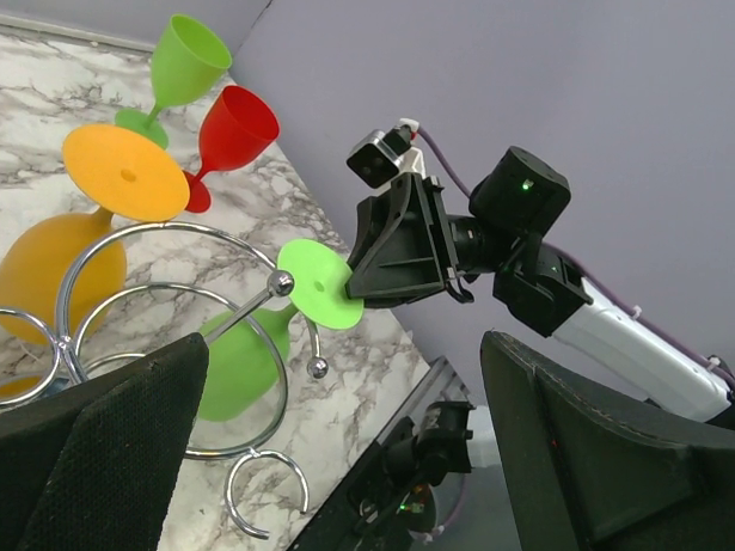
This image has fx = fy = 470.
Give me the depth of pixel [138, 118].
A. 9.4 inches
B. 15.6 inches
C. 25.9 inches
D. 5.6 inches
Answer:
C
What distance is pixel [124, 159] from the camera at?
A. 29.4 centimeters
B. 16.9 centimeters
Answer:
A
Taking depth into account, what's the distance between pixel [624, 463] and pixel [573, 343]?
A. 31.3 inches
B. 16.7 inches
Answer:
B
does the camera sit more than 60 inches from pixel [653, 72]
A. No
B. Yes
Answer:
A
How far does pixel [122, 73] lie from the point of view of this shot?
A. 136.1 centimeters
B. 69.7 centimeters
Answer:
B
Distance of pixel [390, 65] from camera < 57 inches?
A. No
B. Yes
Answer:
B
